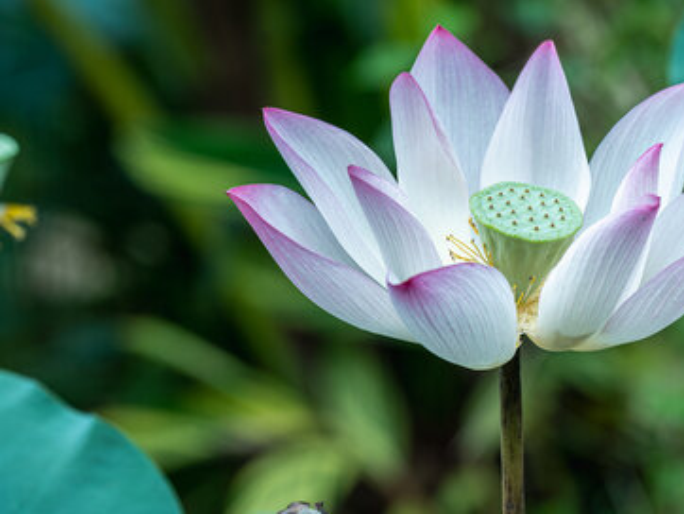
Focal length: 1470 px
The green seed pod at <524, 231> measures 0.039 meters across.
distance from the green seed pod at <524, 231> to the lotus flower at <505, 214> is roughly 0.014 meters
